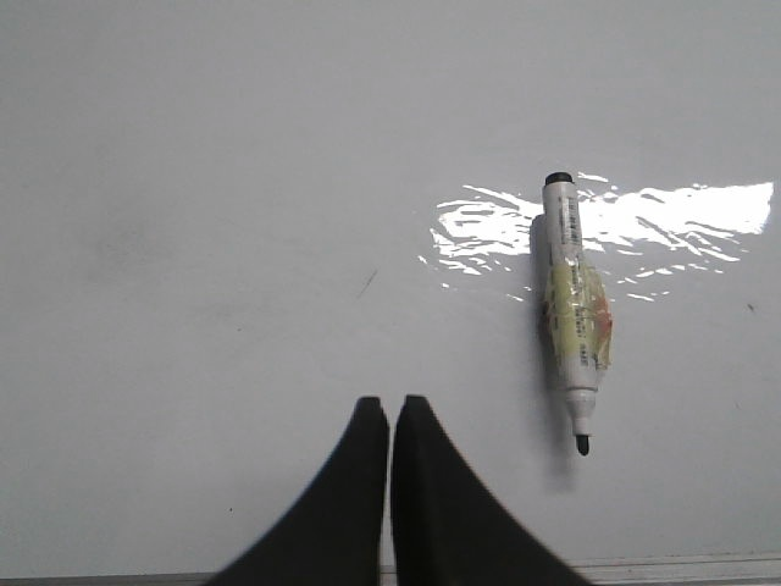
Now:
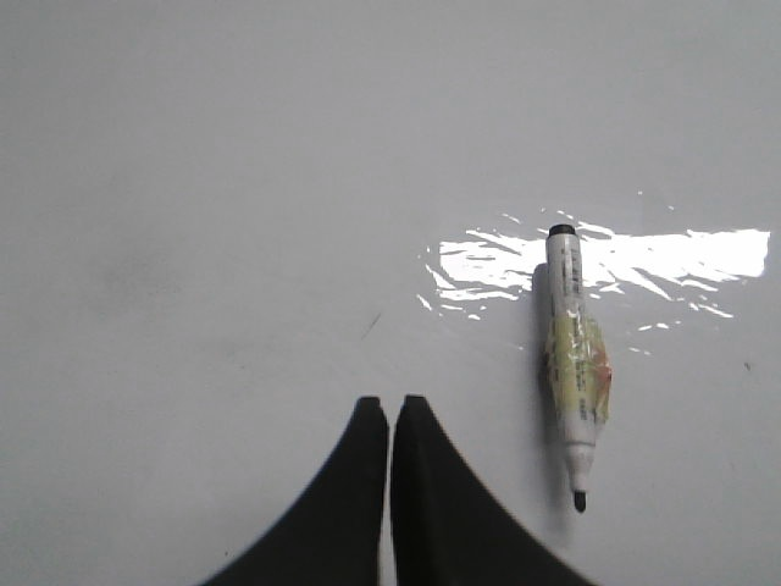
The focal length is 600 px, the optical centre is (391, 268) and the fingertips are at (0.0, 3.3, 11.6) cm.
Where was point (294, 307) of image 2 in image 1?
[289, 267]
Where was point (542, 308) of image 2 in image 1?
[541, 259]
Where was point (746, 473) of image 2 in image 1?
[750, 411]
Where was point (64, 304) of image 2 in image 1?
[56, 274]
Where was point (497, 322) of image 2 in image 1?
[495, 275]
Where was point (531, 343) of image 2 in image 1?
[530, 294]
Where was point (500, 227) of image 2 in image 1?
[497, 181]
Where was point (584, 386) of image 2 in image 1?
[585, 332]
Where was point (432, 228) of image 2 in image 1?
[427, 185]
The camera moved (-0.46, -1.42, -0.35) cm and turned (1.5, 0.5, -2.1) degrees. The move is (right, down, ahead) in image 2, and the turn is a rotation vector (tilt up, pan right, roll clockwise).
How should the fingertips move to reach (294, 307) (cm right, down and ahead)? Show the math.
In image 1: (289, 267)
Lens distortion: small
With the camera's turn undone = (289, 267) rotated by (-1.5, -0.5, 2.1) degrees = (283, 279)
Disparity in y = 279 − 307 = -28 px
Pixels from centre = 279 − 268 = 11 px
Depth = (focal length × move down − pixels from centre × move ahead) ÷ disparity = (600 × (-1.42) − 11 × (-0.35)) ÷ (-28) = (-852 − (-3.85)) ÷ (-28) = -848.15 ÷ (-28) = 30.3 cm
Right of the camera = (x − centre x) × depth ÷ focal length = (294 − 391) × 30.3 ÷ 600 = -4.9 cm
Down from the camera = (y − centre y) × depth ÷ focal length = (307 − 268) × 30.3 ÷ 600 = 2.0 cm
From the fingertips = (right, down, depth) − fingertips = (-4.9, 2.0, 30.3) − (0.0, 3.3, 11.6) = (-4.9, -1.3, 18.7) cm
Between the fingers? no
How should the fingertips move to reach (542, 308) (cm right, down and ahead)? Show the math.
In image 1: (541, 259)
Lens distortion: small
With the camera's turn undone = (541, 259) rotated by (-1.5, -0.5, 2.1) degrees = (535, 280)
Disparity in y = 280 − 308 = -28 px
Pixels from centre = 280 − 268 = 12 px
Depth = (focal length × move down − pixels from centre × move ahead) ÷ disparity = (600 × (-1.42) − 12 × (-0.35)) ÷ (-28) = (-852 − (-4.2)) ÷ (-28) = -847.8 ÷ (-28) = 30.3 cm
Right of the camera = (x − centre x) × depth ÷ focal length = (542 − 391) × 30.3 ÷ 600 = 7.6 cm
Down from the camera = (y − centre y) × depth ÷ focal length = (308 − 268) × 30.3 ÷ 600 = 2.0 cm
From the fingertips = (right, down, depth) − fingertips = (7.6, 2.0, 30.3) − (0.0, 3.3, 11.6) = (7.6, -1.3, 18.7) cm
Between the fingers? no
